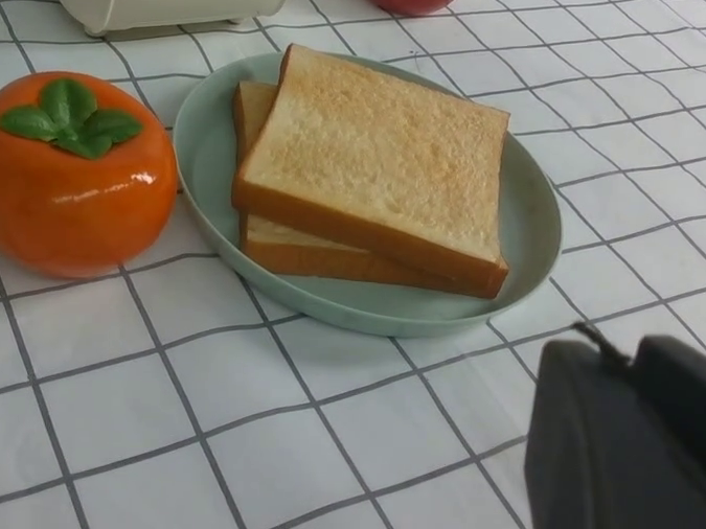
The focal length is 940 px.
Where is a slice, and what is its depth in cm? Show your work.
Pixel: (370, 166)
Opposite edges: (261, 130), (498, 208)
Apparent size = √((498 - 261)² + (208 - 130)²) = 250 px
Real size ≈ 10.5 cm
Depth = focal length · real size / apparent size = 940 · 10.5 / 250 = 39.5 cm
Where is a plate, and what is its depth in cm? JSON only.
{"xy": [370, 307], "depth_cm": 38.6}
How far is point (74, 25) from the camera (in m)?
0.50
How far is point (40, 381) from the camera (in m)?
0.33
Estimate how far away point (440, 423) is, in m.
0.36
